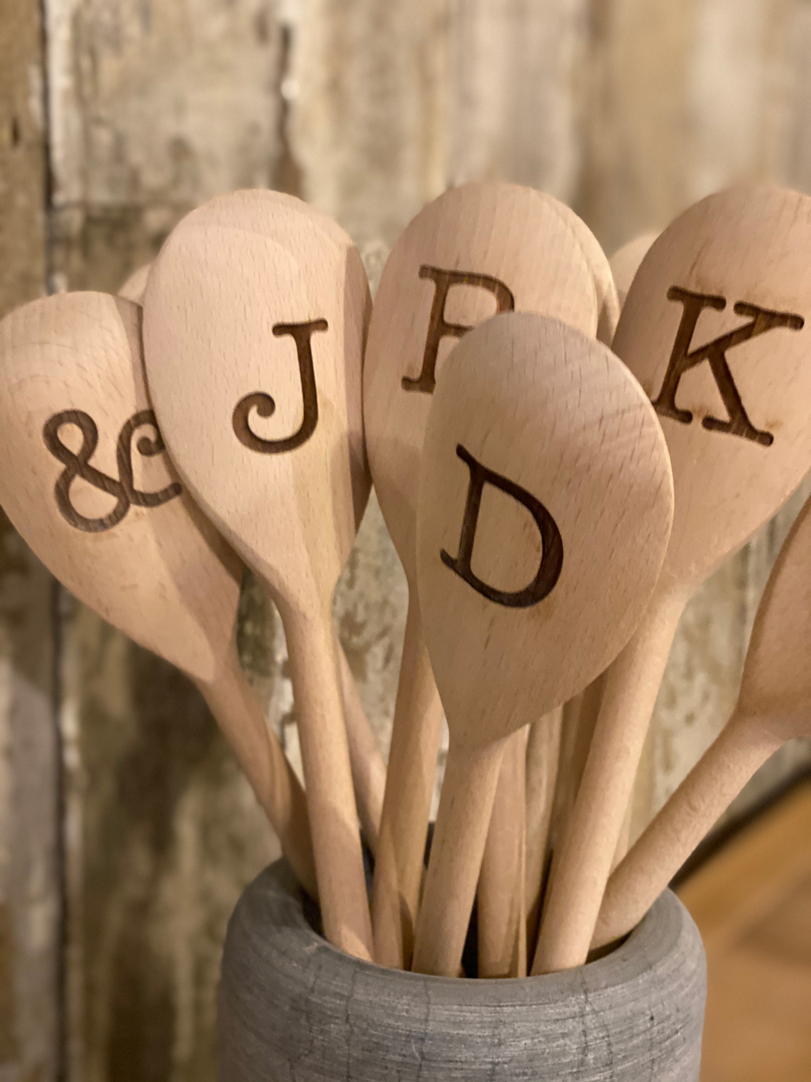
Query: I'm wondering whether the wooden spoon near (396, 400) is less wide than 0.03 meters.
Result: No.
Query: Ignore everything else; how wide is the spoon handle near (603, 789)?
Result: 0.013 meters.
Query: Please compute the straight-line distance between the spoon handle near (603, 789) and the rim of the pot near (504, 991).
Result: 0.054 meters.
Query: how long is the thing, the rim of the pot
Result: 0.117 meters.
